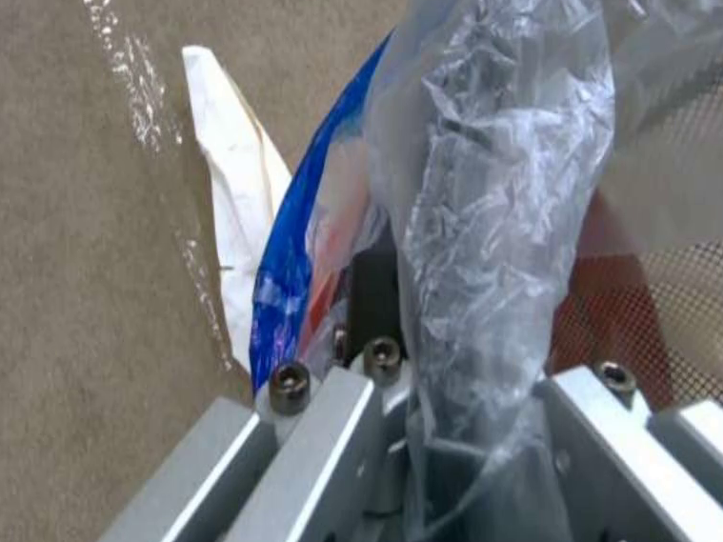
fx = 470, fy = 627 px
**Question:** Which one's further back, point [282, 34] or the white scrap at [233, 186]?
**Answer:** point [282, 34]

**Question:** Report the depth value at point [65, 491]. Answer in cm.
**Answer:** around 35.5 cm

**Question:** What is the depth value of point [320, 505] in cm?
**Answer:** around 7.0 cm

**Question:** Out of point [110, 484] and point [186, 112], which is closer in?
**Answer:** point [110, 484]

**Question:** Depth to point [265, 7], please. Answer in cm.
**Answer:** around 53.6 cm

